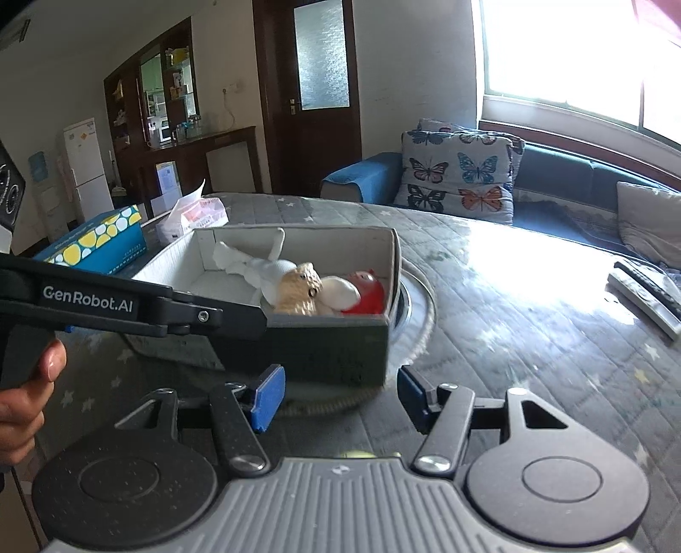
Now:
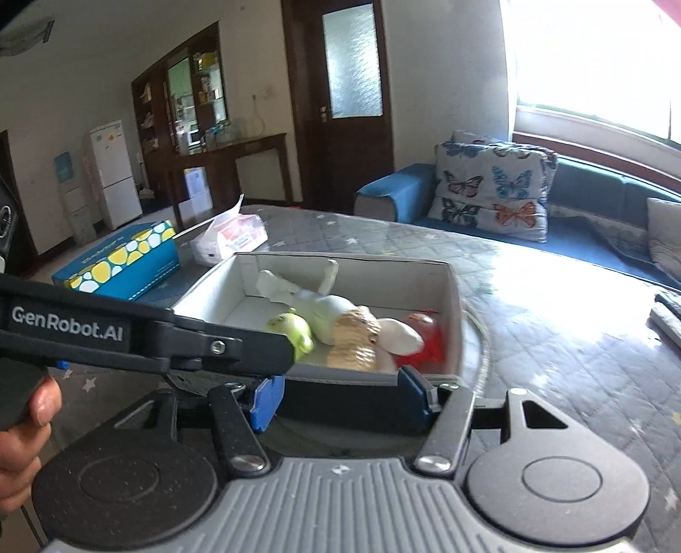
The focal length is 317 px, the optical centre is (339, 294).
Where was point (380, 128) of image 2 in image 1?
[348, 119]
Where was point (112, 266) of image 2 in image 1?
[82, 249]
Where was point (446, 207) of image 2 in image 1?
[412, 193]
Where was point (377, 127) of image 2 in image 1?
[345, 118]
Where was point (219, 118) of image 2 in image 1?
[190, 113]
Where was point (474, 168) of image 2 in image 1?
[440, 155]
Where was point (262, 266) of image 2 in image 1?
[218, 239]
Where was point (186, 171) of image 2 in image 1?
[157, 167]
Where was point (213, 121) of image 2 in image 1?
[184, 116]
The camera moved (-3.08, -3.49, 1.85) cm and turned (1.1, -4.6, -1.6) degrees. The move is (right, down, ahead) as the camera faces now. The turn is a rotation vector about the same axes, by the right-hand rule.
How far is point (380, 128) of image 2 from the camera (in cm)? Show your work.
Same point in image 1: (348, 119)
Lens distortion: too large to triangulate
Estimated depth: about 211.1 cm
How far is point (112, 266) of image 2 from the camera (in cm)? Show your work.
Same point in image 1: (82, 249)
Lens distortion: too large to triangulate
Estimated depth: about 40.9 cm
